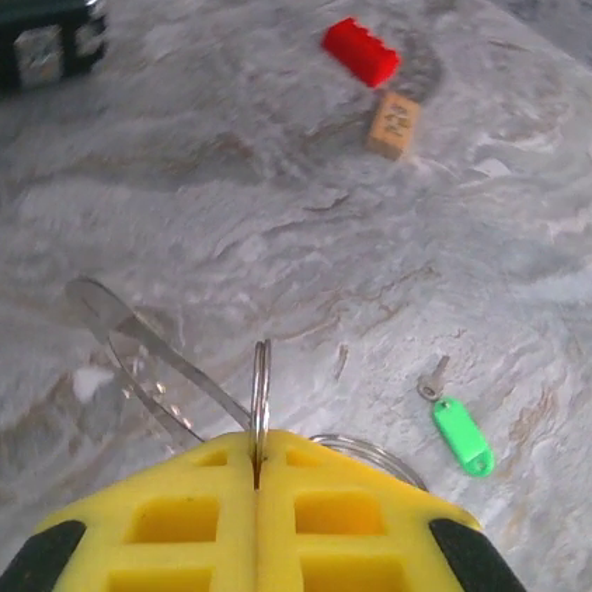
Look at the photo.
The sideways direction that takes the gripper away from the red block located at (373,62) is left.
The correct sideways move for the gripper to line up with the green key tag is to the right.
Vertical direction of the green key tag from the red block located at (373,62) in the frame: down
